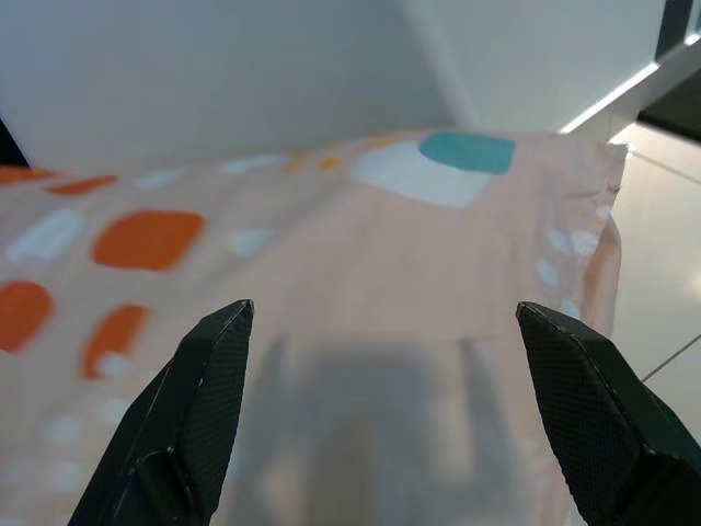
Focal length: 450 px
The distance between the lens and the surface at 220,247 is 22.0 cm.
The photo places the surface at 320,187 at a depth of 23.5 cm.
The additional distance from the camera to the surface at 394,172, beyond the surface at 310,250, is 3.5 cm.
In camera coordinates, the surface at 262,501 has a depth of 14.3 cm.
